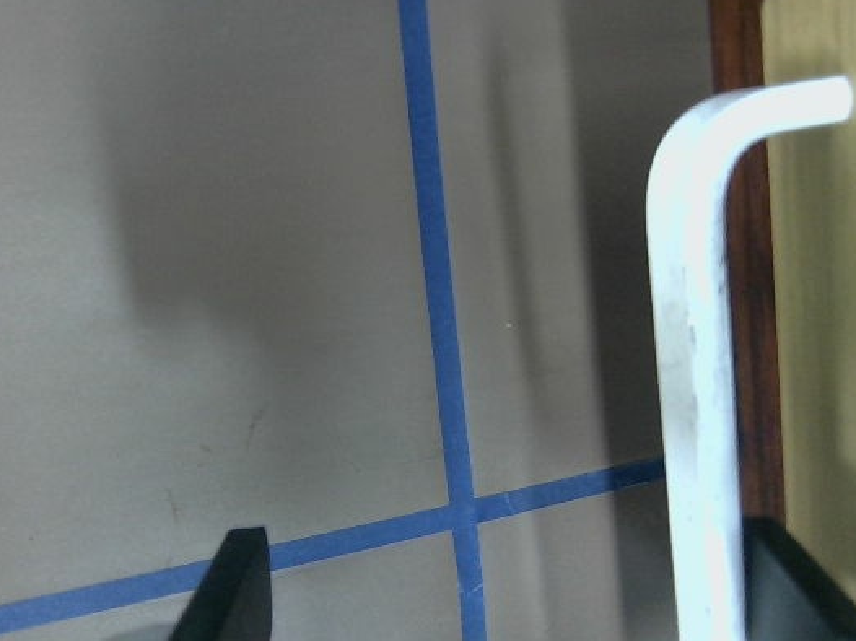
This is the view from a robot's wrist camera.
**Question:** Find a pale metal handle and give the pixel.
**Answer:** (690, 366)

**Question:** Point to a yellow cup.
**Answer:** The camera can't see the yellow cup from here.

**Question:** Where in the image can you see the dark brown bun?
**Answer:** I can't spot any dark brown bun.

